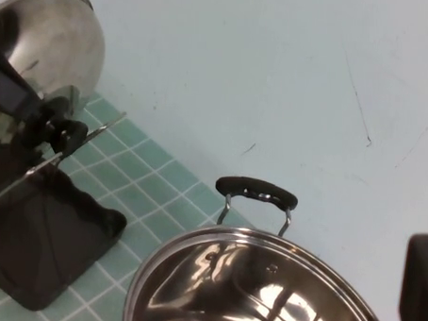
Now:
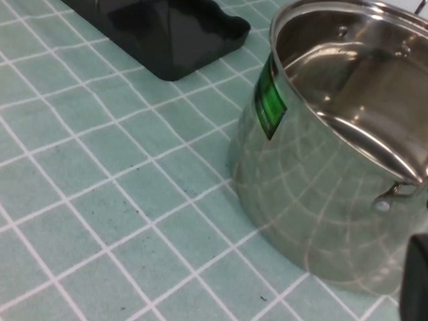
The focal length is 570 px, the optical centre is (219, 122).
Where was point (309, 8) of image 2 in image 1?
[176, 248]
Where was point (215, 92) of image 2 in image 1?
[88, 315]
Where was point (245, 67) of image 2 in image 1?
[123, 272]
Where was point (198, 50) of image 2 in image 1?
[74, 258]
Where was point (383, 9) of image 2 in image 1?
[248, 234]
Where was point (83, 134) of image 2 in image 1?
out of view
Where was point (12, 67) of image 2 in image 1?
out of view
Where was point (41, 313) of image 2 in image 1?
out of view
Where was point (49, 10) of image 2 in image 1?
out of view
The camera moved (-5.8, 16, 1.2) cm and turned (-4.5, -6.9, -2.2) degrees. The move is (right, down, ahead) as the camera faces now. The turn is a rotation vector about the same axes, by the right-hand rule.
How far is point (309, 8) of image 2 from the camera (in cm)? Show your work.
Match in image 1: (176, 248)
Lens distortion: small
With the camera's turn undone = (176, 248) rotated by (4.5, 6.9, 2.2) degrees = (241, 201)
Disparity in y = 201 - 8 = 193 px
Pixels from centre = 201 - 122 = 79 px
Depth = (focal length * move down - pixels from centre * move ahead) / disparity = (570 * 16 - 79 * 1.2) / 193 = (9120 - 94.8) / 193 = 9025.2 / 193 = 46.8 cm
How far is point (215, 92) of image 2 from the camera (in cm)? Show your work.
Match in image 1: (88, 315)
Lens distortion: small
With the camera's turn undone = (88, 315) rotated by (4.5, 6.9, 2.2) degrees = (155, 259)
Disparity in y = 259 - 92 = 167 px
Pixels from centre = 259 - 122 = 137 px
Depth = (focal length * move down - pixels from centre * move ahead) / disparity = (570 * 16 - 137 * 1.2) / 167 = (9120 - 164.4) / 167 = 8955.6 / 167 = 53.6 cm
